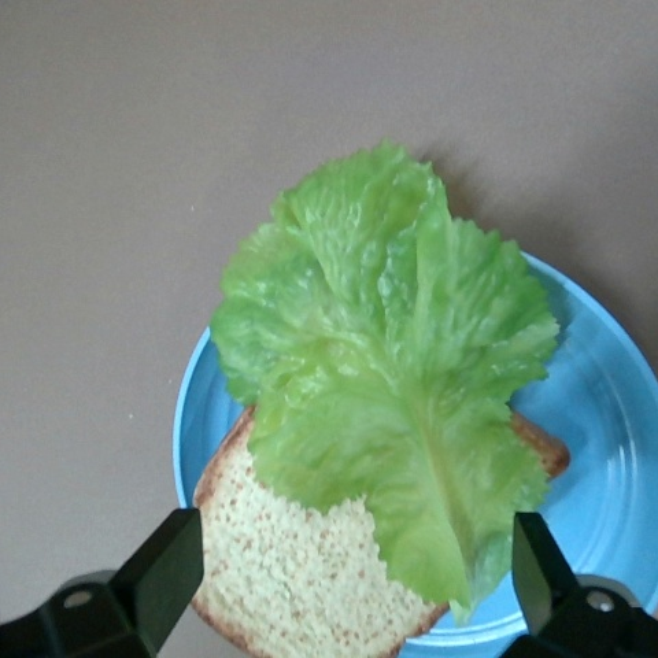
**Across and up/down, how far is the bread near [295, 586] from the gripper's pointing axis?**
The sideways and vertical offset from the gripper's axis to the bread near [295, 586] is 2.6 cm to the left and 3.6 cm down.

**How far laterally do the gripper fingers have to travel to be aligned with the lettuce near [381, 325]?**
Roughly 0.6 cm to the right for the lettuce near [381, 325].

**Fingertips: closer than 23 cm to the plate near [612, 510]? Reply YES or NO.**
YES

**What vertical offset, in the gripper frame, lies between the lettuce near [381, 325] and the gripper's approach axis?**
6.2 cm up in the tool frame.

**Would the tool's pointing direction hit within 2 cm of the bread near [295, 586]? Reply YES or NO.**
NO

